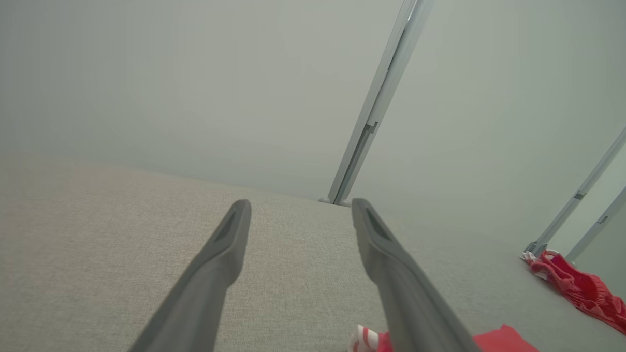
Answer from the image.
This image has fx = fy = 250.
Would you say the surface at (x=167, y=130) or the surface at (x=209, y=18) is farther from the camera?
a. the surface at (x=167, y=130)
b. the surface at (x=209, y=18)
a
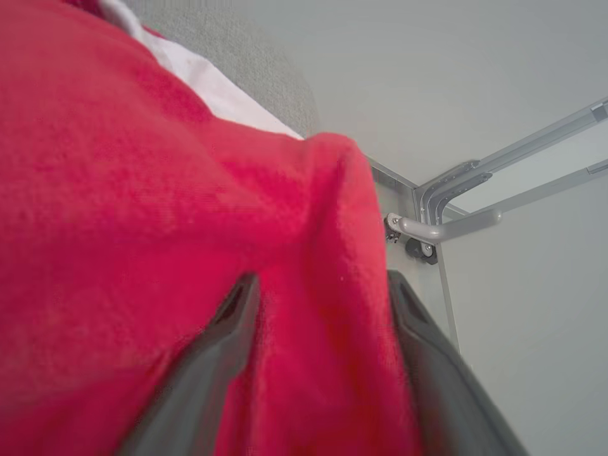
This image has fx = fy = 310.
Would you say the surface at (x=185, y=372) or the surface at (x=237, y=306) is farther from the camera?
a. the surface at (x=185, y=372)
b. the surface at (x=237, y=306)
b
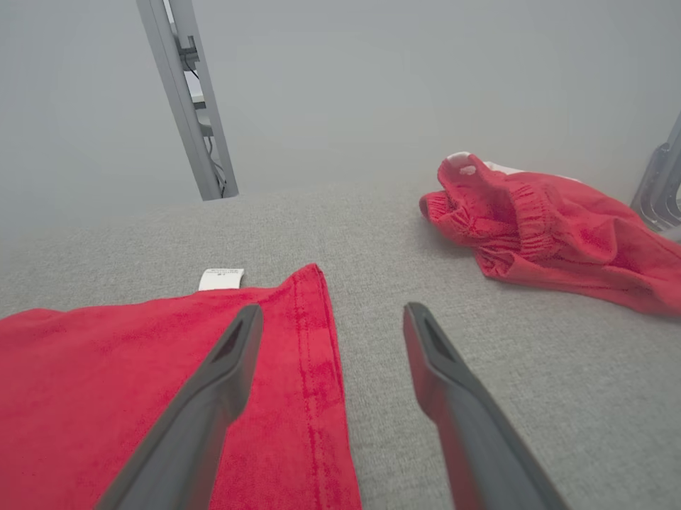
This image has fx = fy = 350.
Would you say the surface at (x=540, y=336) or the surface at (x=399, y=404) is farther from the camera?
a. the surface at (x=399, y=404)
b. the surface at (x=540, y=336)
b
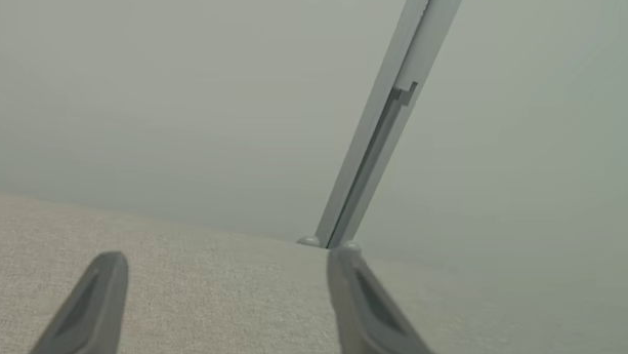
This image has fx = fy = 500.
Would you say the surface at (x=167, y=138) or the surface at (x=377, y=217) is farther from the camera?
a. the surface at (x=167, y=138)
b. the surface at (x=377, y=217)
b
